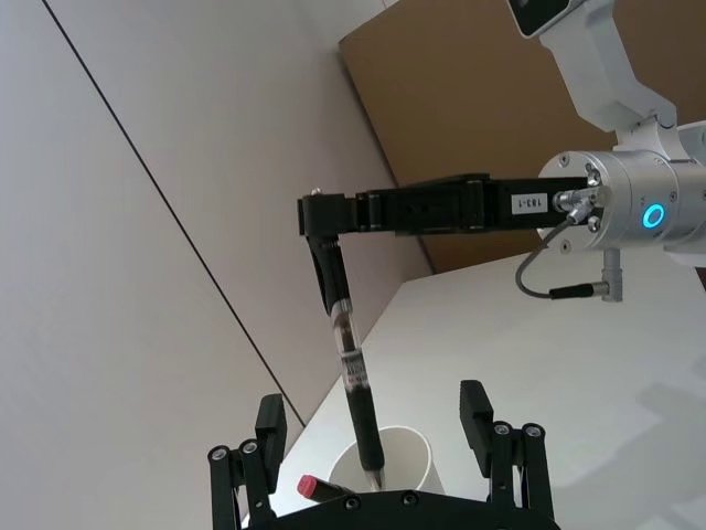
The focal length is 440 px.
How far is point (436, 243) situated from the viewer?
40.58 inches

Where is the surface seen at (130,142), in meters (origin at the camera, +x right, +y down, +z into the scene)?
(-0.262, -0.135, 0.504)

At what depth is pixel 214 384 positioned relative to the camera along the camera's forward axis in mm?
510

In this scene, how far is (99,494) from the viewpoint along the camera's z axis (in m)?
0.382

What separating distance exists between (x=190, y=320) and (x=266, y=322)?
121 mm

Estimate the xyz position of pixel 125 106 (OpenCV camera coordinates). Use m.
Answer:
(-0.270, -0.178, 0.506)

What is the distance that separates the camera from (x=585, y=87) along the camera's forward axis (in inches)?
10.11

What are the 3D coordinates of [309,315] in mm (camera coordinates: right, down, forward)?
(-71, 89, 683)

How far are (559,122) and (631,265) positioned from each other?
275 millimetres

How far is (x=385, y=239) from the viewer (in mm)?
950

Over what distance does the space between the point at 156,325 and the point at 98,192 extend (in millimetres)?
153

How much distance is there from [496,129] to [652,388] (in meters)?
0.534

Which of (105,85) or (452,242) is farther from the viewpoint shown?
(452,242)

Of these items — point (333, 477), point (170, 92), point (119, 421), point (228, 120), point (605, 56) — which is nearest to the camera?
point (605, 56)

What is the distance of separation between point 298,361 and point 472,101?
0.573 meters

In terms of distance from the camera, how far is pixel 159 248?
498 millimetres

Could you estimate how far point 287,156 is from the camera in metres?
0.738

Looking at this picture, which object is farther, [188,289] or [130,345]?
[188,289]

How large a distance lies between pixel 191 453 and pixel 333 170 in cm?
55.6

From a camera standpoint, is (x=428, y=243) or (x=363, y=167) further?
(x=428, y=243)

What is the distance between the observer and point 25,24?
43.7 centimetres

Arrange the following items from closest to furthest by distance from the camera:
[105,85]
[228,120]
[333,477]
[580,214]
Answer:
[580,214] → [333,477] → [105,85] → [228,120]

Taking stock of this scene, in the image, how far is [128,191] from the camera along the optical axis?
1.587ft
